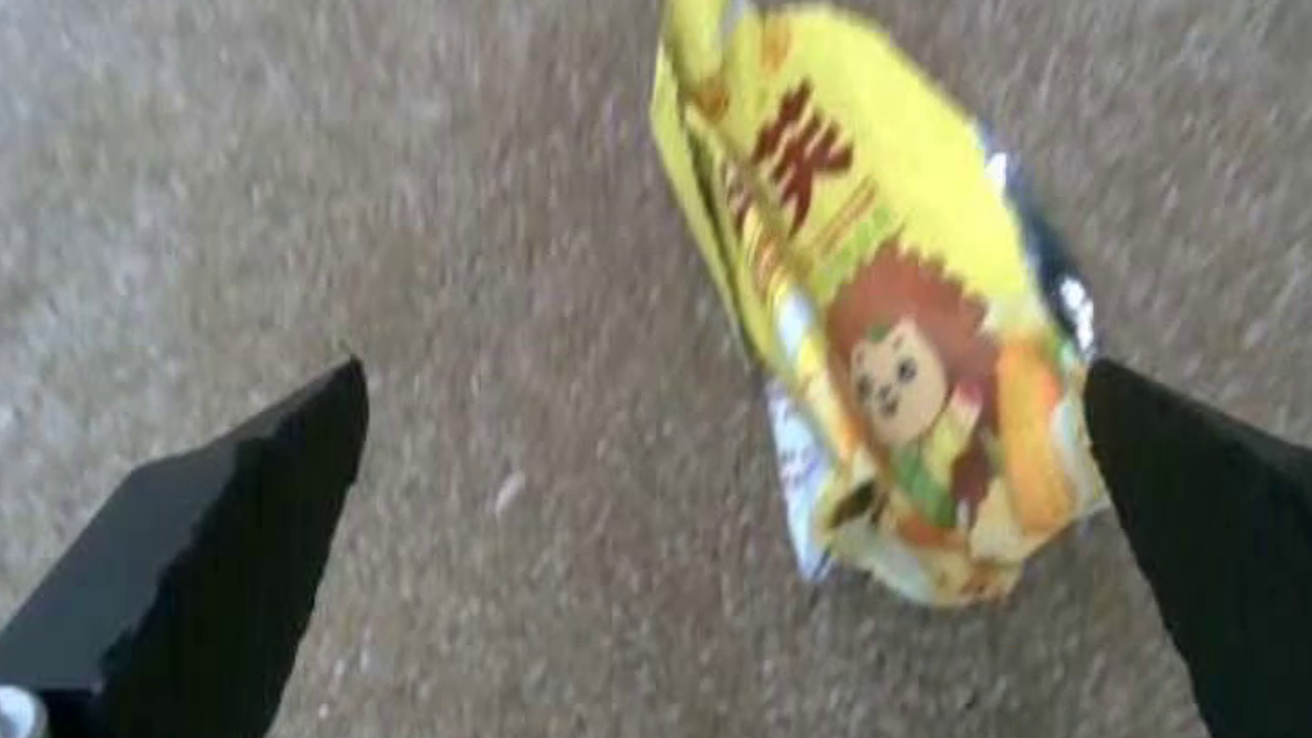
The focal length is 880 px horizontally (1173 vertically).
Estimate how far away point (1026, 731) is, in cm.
16.1
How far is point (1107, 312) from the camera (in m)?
0.170
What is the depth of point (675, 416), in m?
0.179
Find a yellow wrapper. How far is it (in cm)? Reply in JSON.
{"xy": [859, 226], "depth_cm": 16.5}
